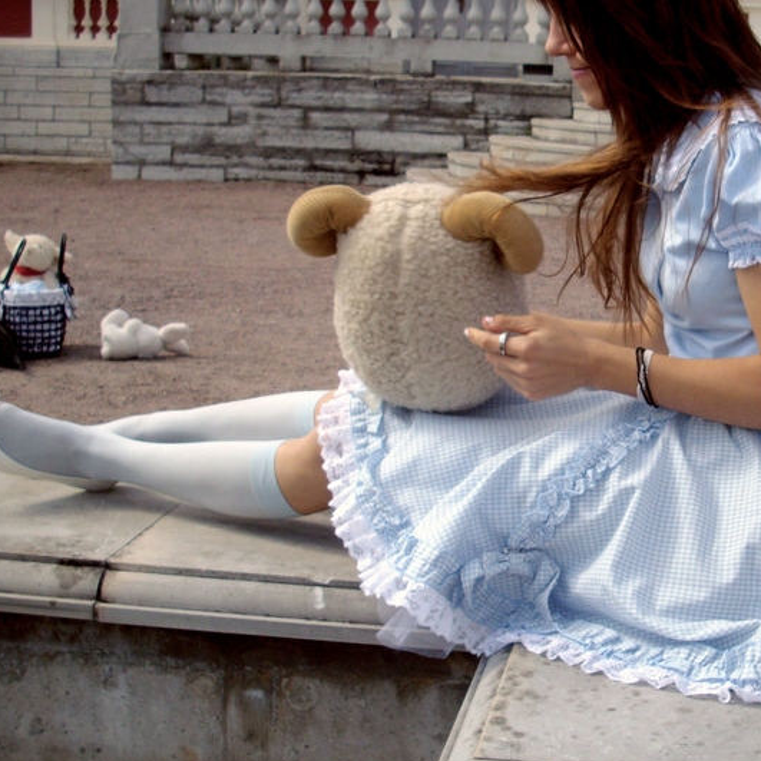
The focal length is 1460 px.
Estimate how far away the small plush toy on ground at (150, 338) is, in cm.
525.8
